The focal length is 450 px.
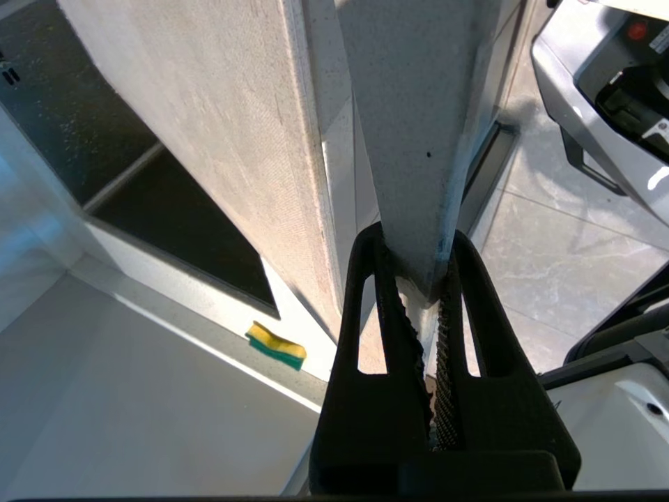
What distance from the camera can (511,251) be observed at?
1674mm

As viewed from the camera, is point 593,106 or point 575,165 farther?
point 575,165

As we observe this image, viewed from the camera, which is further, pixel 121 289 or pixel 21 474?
pixel 121 289

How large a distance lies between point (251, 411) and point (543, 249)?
122.4 cm

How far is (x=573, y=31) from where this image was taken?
777 mm

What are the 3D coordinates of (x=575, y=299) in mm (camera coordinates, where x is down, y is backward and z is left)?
(188, -1673, -938)

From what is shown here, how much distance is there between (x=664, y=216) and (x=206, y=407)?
0.987 meters

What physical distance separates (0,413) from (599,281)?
5.525 feet

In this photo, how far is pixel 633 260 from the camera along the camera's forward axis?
4.503ft

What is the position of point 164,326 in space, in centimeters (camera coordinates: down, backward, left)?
(14.3, -87.7, 31.9)

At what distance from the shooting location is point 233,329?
817mm

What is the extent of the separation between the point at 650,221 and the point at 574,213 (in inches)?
8.38

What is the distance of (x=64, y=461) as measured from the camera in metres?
0.754

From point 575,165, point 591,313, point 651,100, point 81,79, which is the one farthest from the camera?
point 591,313

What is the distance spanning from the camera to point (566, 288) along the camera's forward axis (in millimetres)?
1656

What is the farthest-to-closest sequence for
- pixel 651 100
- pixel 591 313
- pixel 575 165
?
pixel 591 313
pixel 575 165
pixel 651 100

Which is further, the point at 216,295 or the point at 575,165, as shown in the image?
the point at 575,165

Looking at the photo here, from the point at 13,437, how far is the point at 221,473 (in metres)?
0.354

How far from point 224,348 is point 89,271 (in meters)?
0.347

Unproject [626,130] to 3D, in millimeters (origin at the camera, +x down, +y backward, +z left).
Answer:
(-241, -846, -582)

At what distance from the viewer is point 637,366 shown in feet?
0.963

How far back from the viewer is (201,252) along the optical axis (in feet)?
2.470

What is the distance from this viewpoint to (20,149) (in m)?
0.686
